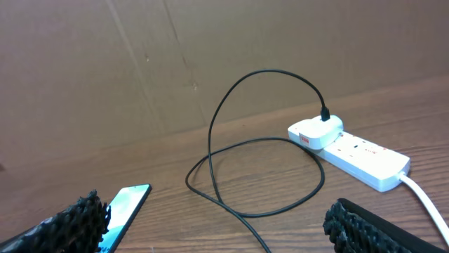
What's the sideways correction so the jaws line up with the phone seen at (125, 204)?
left by 7.3 in

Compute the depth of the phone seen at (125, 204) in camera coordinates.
16.8 in

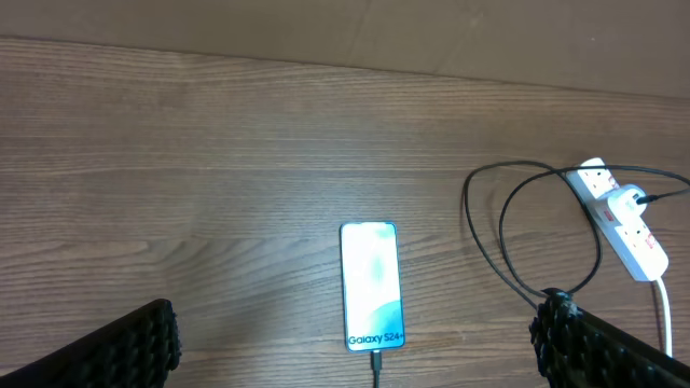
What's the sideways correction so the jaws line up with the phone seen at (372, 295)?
right by 1.3 in

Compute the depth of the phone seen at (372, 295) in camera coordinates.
17.5 in

